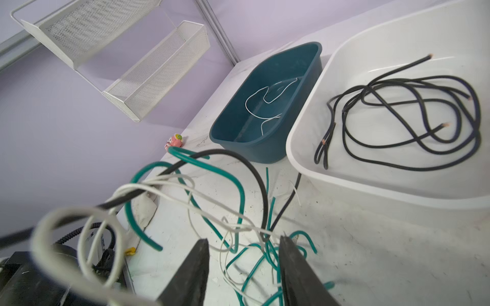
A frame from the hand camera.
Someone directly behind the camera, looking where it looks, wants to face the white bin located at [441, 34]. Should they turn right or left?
Right
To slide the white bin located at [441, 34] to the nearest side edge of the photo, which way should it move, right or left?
Right
